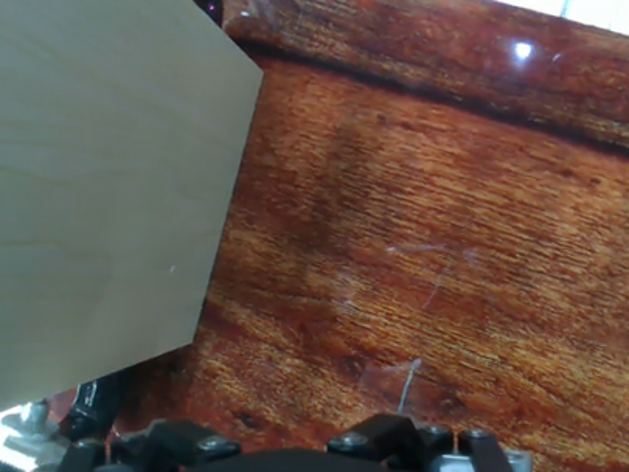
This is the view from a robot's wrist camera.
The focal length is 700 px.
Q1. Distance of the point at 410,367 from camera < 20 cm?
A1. Nope.

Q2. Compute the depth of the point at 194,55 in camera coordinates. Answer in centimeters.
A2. 31.6 cm.

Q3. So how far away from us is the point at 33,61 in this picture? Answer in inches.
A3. About 8.2 in from the camera.

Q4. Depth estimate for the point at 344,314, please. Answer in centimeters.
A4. 40.0 cm.

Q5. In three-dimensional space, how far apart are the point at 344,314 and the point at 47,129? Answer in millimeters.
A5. I get 219 mm.

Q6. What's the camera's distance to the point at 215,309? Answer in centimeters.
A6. Close to 41.4 cm.

